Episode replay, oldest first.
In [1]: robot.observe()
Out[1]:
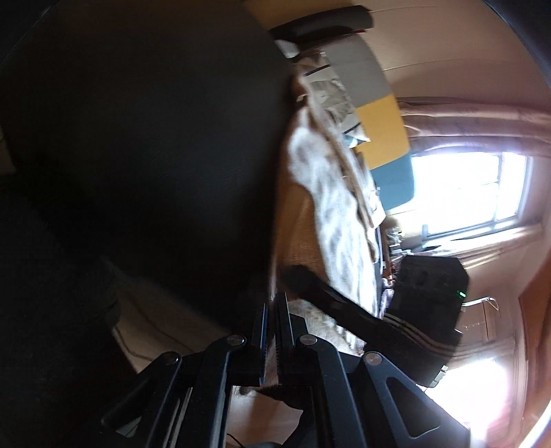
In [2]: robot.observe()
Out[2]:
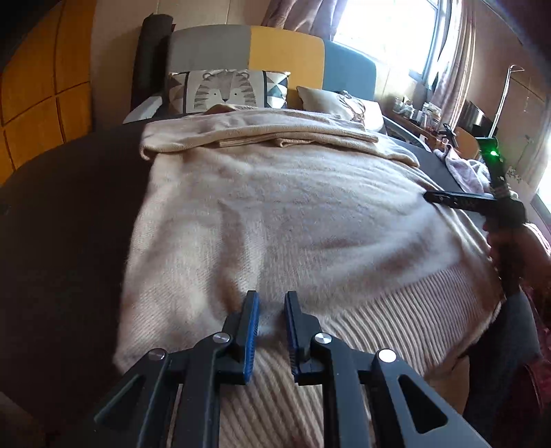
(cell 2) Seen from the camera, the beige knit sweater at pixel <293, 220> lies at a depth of 170 mm.
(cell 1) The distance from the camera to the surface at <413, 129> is 971 mm.
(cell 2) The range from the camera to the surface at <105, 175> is 212 mm.
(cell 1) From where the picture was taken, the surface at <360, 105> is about 853 mm away.
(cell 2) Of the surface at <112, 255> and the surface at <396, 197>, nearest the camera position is the surface at <112, 255>.
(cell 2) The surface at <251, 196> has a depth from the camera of 185 mm.
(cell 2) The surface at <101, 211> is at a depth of 170 mm.
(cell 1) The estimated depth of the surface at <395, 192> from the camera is 1205 mm.
